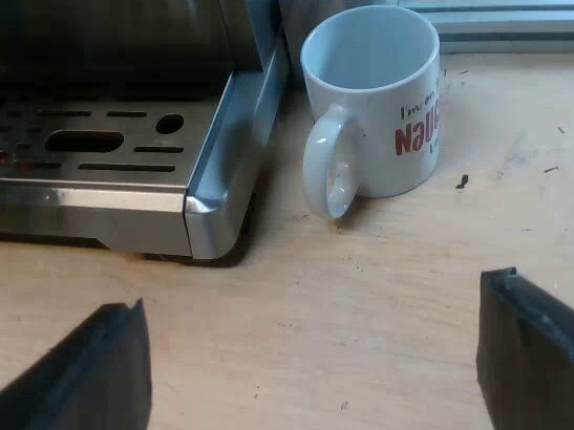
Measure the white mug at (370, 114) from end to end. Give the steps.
Physical span ~ 12.1 cm
Endpoints: (369, 6), (372, 196)
Span in the image = sqrt((372 - 369)**2 + (196 - 6)**2) = 190 px
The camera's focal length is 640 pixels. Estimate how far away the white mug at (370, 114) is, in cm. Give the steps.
Distance from the camera = focal length * physical span / span in the image = 640 * 12.1 / 190 = 40.8 cm
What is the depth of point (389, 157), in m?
0.39
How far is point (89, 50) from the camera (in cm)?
46.7
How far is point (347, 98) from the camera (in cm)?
35.9
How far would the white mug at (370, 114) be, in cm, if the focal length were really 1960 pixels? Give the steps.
Distance from the camera = focal length * physical span / span in the image = 1960 * 12.1 / 190 = 124.8 cm
